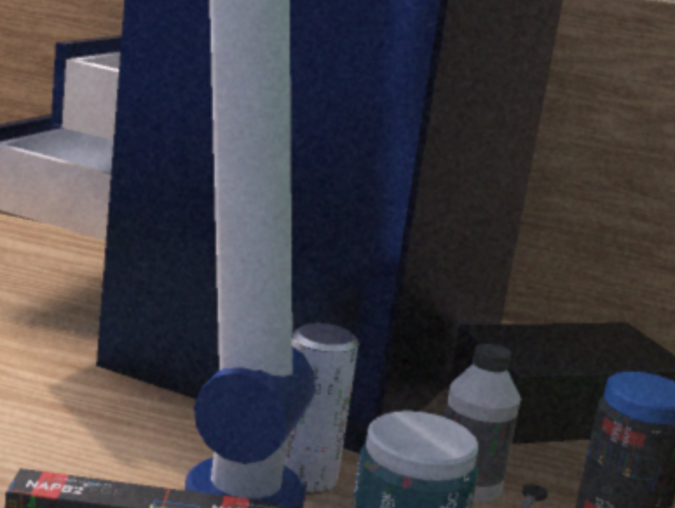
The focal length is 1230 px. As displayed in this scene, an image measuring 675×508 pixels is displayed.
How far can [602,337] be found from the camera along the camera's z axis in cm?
125.2

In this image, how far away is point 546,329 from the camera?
1255 millimetres

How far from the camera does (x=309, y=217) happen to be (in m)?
1.056

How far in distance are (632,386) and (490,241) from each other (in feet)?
1.202

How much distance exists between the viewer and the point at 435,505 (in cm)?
77.6

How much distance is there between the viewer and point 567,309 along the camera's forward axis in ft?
4.934

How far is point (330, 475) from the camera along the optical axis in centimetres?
100.7

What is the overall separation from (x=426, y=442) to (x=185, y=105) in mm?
429

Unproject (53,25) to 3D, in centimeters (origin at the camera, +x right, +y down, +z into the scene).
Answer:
(-36.0, -28.9, 156.7)

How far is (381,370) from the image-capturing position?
106.1 cm

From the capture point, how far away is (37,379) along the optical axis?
114.6 centimetres

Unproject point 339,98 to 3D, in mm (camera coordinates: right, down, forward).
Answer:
(1, -128, 1019)

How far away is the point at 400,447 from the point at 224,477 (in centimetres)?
19.4

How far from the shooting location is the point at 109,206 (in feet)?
3.749

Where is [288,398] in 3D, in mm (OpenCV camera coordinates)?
(-35, 105, 891)
